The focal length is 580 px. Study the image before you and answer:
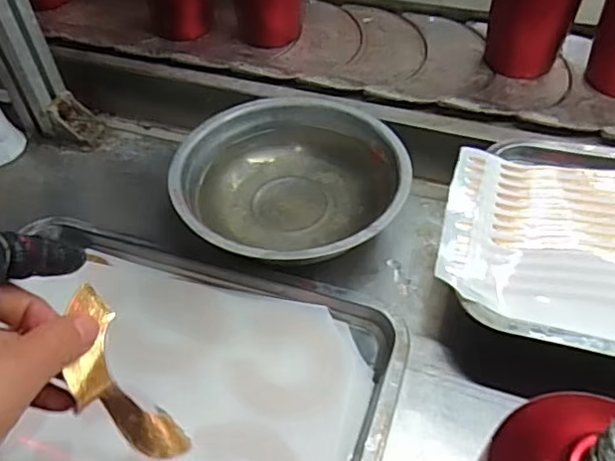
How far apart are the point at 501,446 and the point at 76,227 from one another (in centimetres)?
40.8

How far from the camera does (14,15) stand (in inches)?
20.90

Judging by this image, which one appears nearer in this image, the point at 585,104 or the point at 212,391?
the point at 212,391

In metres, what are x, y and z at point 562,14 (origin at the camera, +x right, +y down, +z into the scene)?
(0.253, -0.215, 0.585)

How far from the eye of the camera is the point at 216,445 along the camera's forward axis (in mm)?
394

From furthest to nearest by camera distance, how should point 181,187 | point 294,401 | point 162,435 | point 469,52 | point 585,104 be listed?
point 469,52
point 585,104
point 181,187
point 294,401
point 162,435

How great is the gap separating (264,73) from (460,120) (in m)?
0.219

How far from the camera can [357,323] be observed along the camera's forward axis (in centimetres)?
44.7

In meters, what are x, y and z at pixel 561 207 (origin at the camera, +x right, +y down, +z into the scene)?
(0.202, -0.019, 0.469)

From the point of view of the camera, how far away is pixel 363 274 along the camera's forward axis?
0.488 metres

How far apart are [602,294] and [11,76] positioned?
22.07 inches

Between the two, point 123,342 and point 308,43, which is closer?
point 123,342

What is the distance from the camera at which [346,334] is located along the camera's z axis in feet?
1.440

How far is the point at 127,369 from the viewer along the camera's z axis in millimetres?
422

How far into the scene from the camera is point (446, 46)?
677 millimetres

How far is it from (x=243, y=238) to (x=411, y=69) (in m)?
0.292

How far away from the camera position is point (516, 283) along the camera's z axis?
1.357 feet

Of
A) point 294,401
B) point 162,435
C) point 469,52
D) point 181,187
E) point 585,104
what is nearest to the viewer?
point 162,435

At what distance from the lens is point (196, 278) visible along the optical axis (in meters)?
0.477

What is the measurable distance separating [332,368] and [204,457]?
108 millimetres

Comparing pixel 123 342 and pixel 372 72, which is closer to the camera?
pixel 123 342

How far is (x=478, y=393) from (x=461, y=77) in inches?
14.10

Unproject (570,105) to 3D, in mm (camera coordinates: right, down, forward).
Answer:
(264, -125, 592)
